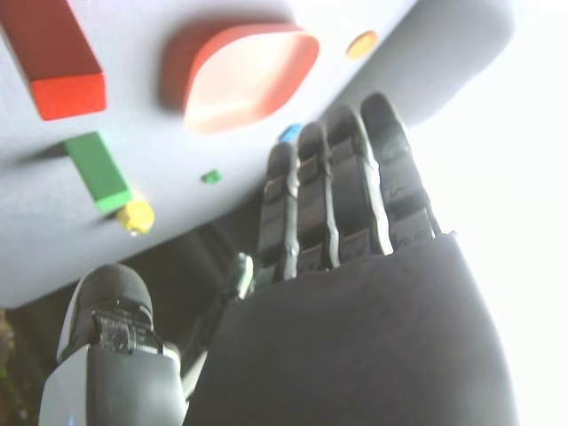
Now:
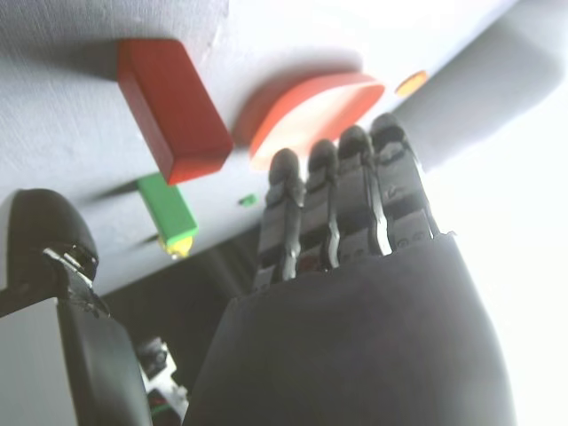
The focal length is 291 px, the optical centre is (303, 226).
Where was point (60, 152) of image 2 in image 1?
out of view
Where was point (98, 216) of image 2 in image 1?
[33, 184]
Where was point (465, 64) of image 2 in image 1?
[418, 23]
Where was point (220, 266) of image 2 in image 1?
[198, 250]
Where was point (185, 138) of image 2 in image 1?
[45, 62]
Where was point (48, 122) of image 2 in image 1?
out of view
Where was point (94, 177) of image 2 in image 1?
[10, 135]
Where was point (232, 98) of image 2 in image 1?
[146, 48]
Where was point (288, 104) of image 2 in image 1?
[207, 52]
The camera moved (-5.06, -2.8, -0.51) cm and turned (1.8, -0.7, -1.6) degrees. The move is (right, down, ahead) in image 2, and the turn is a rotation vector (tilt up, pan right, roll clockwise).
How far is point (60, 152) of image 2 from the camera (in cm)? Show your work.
Match in image 1: out of view, so can't triangulate
Depth by eye ≈ 16.6 cm
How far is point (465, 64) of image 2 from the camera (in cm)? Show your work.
Match in image 1: (418, 23)
Lens distortion: small
Without the rotation = (418, 23) rotated by (-1.8, 0.7, 1.6) degrees = (425, 39)
Disparity in x = 425 − 465 = -40 px
Pixels from centre = 425 − 303 = 122 px
Depth = (focal length × move right − pixels from centre × move ahead) / disparity = (291 × (-5.06) − 122 × (-0.51)) / (-40) = (-1472.46 − (-62.22)) / (-40) = -1410.24 / (-40) = 35.3 cm
